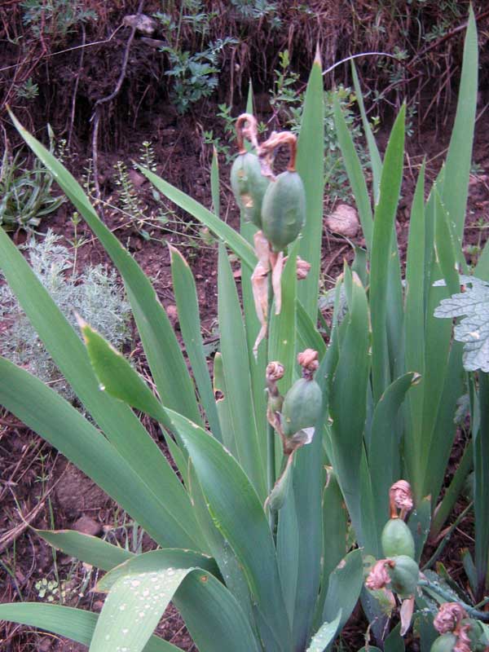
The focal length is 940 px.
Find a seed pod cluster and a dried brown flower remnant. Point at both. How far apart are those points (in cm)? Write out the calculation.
Seed pod cluster: at (266, 187), depth ≈ 63.2 cm
Dried brown flower remnant: at (272, 146), depth ≈ 62.4 cm
Offset in the image plane ≈ 2.6 cm
Depth offset = 63.2 - 62.4 = 0.8 cm
Straight-line distance = √(offset in the image plane² + depth offset²) = √(2.6² + 0.8²) = 2.7 cm
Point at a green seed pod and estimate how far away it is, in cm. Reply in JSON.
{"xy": [284, 209], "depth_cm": 60.5}
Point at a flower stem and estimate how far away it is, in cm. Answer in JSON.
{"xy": [269, 428], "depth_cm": 71.8}
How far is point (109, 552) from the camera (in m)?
0.86
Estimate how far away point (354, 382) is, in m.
0.80
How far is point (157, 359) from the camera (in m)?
0.86
